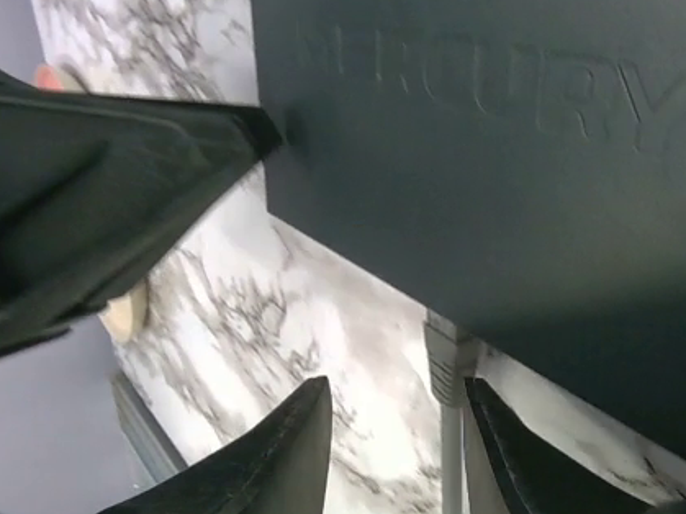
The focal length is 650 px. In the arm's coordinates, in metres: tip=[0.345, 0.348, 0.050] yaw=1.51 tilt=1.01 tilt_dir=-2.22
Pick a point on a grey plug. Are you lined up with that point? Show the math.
Grey plug: at (444, 351)
Going straight down, the gripper lands at: (448, 371)
Offset right in the image ~ -0.001 m
Offset up in the image ~ 0.006 m
Image right, in the arm's axes = (cos(yaw), sin(yaw)) = (cos(1.51), sin(1.51)) = (0.061, 0.998)
Image up, in the arm's axes = (-sin(yaw), cos(yaw)) = (-0.998, 0.061)
Move = offset right * image right + offset up * image up = -0.001 * (0.061, 0.998) + 0.006 * (-0.998, 0.061) = (-0.006, -0.001) m
Target = tip + move = (0.345, 0.348) + (-0.006, -0.001) = (0.339, 0.347) m
Distance to move = sqrt((-0.006)**2 + (-0.001)**2) = 0.006 m
Lined up (within 0.02 m)? 0.006 < 0.02, so yes
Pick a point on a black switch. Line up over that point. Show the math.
Black switch: at (600, 125)
Going straight down, the gripper lands at: (448, 371)
Offset right in the image ~ 0.047 m
Offset up in the image ~ 0.063 m
Image right, in the arm's axes = (cos(yaw), sin(yaw)) = (cos(1.51), sin(1.51)) = (0.061, 0.998)
Image up, in the arm's axes = (-sin(yaw), cos(yaw)) = (-0.998, 0.061)
Move = offset right * image right + offset up * image up = 0.047 * (0.061, 0.998) + 0.063 * (-0.998, 0.061) = (-0.060, 0.051) m
Target = tip + move = (0.345, 0.348) + (-0.060, 0.051) = (0.285, 0.399) m
Distance to move = sqrt((-0.060)**2 + 0.051**2) = 0.079 m
Lined up before moving (within 0.02 m)? 0.079 >= 0.02, so no
